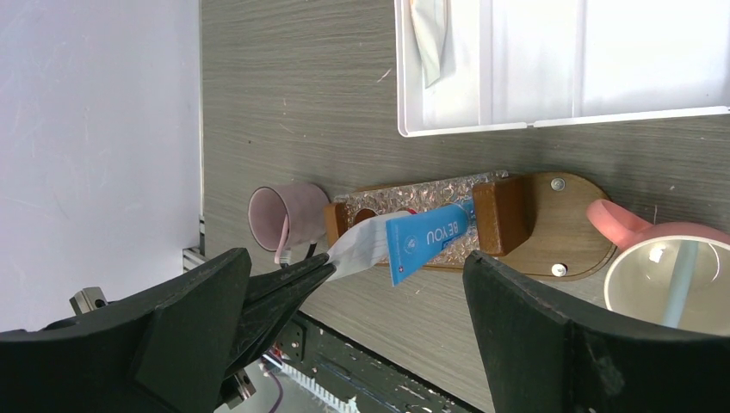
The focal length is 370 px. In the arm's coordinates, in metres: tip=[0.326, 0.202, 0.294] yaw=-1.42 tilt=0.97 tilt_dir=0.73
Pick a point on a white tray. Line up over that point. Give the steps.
White tray: at (556, 62)
Spot straight below the gripper: (505, 211)
Offset right in the picture ~ 0.016 m
Offset up in the picture ~ 0.130 m
Picture right, in the arm's axes = (cos(yaw), sin(yaw)) = (cos(-1.42), sin(-1.42)) = (0.150, -0.989)
Picture up, in the arm's axes = (-sin(yaw), cos(yaw)) = (0.989, 0.150)
Move = offset right * picture right + offset up * picture up = 0.016 * (0.150, -0.989) + 0.130 * (0.989, 0.150) = (0.131, 0.004) m
New position = tip + move = (0.326, 0.202) + (0.131, 0.004) = (0.457, 0.206) m
Distance to move = sqrt(0.131**2 + 0.004**2) = 0.131 m
Already lined up (within 0.02 m)? 0.131 >= 0.02, so no
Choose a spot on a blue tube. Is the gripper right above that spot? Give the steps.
Blue tube: at (422, 232)
Spot straight below the gripper: (505, 211)
Offset right in the picture ~ -0.039 m
Offset up in the picture ~ -0.012 m
Picture right, in the arm's axes = (cos(yaw), sin(yaw)) = (cos(-1.42), sin(-1.42)) = (0.150, -0.989)
Picture up, in the arm's axes = (-sin(yaw), cos(yaw)) = (0.989, 0.150)
Move = offset right * picture right + offset up * picture up = -0.039 * (0.150, -0.989) + (-0.012) * (0.989, 0.150) = (-0.018, 0.037) m
New position = tip + move = (0.326, 0.202) + (-0.018, 0.037) = (0.308, 0.239) m
Distance to move = sqrt((-0.018)**2 + 0.037**2) = 0.041 m
Lined up (within 0.02 m)? 0.041 >= 0.02, so no
